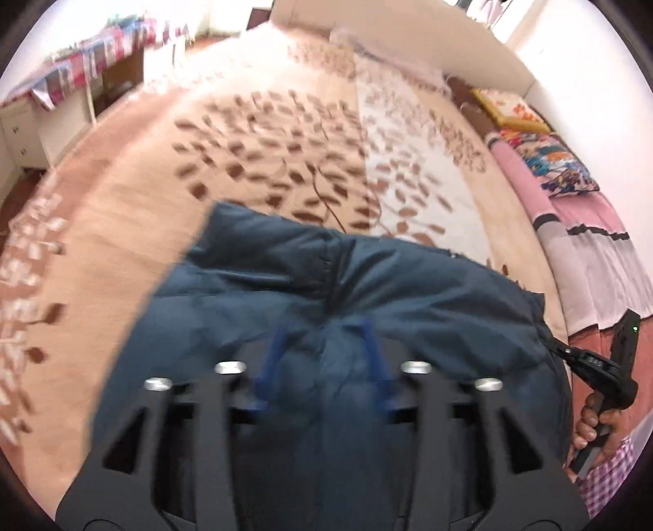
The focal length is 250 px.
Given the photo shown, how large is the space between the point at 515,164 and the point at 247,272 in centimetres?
89.2

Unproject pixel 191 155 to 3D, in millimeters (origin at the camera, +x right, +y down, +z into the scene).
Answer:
(-163, -130, 254)

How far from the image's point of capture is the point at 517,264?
38.8 cm

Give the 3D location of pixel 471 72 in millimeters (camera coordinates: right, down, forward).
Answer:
(914, -1162, 985)

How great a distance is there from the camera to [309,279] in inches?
7.62

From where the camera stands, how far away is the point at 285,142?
1.043 ft

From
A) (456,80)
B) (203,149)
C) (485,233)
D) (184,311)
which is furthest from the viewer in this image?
(456,80)

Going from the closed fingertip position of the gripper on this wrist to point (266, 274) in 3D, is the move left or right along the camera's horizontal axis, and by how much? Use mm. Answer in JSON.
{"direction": "left", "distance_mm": 45}

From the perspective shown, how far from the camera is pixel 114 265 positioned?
166mm

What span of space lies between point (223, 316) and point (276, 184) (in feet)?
0.54

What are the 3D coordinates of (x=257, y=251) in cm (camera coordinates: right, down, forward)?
(-5.3, -0.8, 19.5)

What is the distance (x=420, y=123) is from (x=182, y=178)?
0.58 metres

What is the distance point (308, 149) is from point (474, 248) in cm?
29.7

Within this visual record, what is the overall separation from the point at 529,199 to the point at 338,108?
0.62 m

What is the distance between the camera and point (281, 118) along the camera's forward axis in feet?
1.14

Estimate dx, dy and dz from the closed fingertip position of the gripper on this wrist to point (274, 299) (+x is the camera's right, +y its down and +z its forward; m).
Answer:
(-0.037, -0.006, 0.056)

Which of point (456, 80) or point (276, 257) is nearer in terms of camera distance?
point (276, 257)

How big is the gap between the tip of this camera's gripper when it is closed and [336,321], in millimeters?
54

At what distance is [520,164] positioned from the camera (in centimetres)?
59.9

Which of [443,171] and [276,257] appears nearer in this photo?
[276,257]

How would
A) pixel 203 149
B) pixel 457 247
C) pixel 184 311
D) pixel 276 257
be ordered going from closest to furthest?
pixel 184 311 < pixel 276 257 < pixel 203 149 < pixel 457 247

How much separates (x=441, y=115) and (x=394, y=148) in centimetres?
49.6

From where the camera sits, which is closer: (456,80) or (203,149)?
(203,149)

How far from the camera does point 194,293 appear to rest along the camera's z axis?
177mm

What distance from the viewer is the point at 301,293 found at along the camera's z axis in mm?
194

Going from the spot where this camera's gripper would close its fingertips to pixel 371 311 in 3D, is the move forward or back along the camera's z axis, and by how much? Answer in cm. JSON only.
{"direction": "forward", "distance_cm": 5.4}

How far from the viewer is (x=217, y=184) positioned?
9.66 inches
